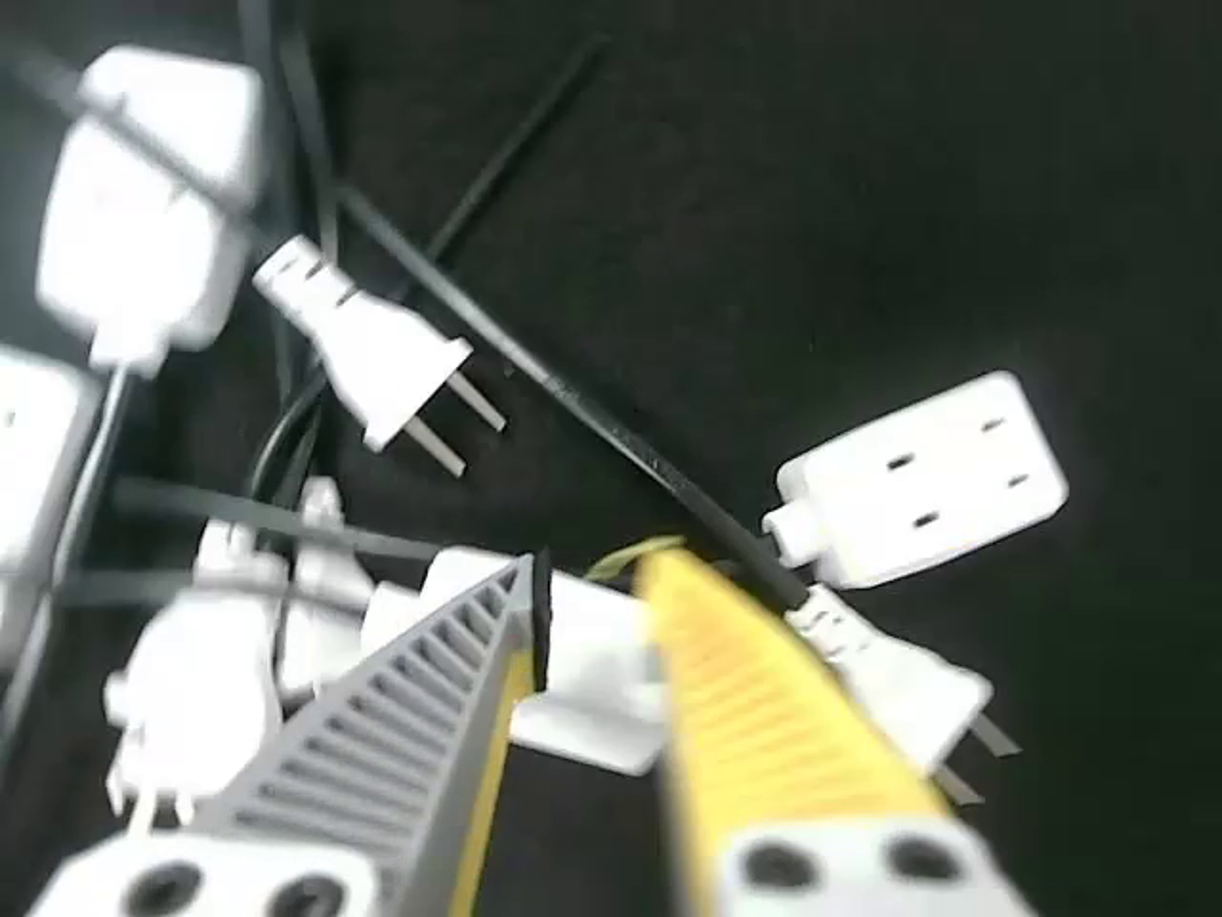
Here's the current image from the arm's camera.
Query: Measure the white plug at 930,482 for me, longest side. A rough figure will do. Tell me briefly.
Result: Roughly 5 centimetres at its longest.
Query: Find the depth of the white plug at 930,482. A rough figure will do. Tell me briefly.
Result: Close to 16 centimetres.
Query: What's the depth of the socket at 48,400 in this frame? A rough figure will do. Tell me briefly.
Result: Estimated at 15 centimetres.
Query: I need the width of the white plug at 930,482. A rough figure will do. Tell me briefly.
Result: I'd put it at 3 centimetres.
